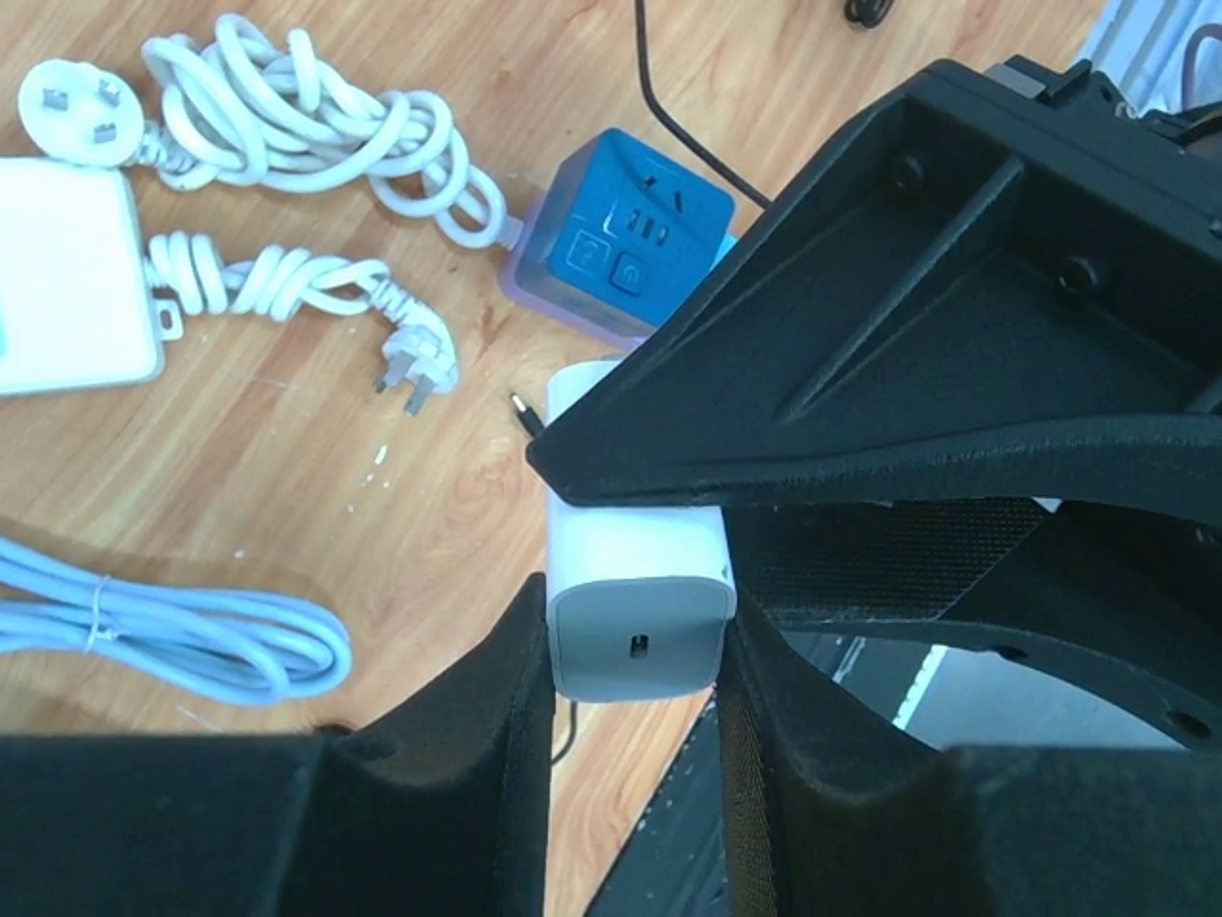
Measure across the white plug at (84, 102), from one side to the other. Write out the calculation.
Physical span ≈ 3.2 cm
Edges: (70, 160), (93, 67)
Apparent span = √((93 - 70)² + (160 - 67)²) = 96 px
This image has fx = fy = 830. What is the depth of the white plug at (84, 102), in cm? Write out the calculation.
Depth = focal length · physical span / apparent span = 830 · 3.2 / 96 = 27.7 cm
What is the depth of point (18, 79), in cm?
29.7
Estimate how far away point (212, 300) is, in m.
0.31
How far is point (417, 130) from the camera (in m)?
0.32
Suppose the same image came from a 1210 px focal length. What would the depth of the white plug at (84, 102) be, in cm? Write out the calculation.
Depth = focal length · physical span / apparent span = 1210 · 3.2 / 96 = 40.3 cm
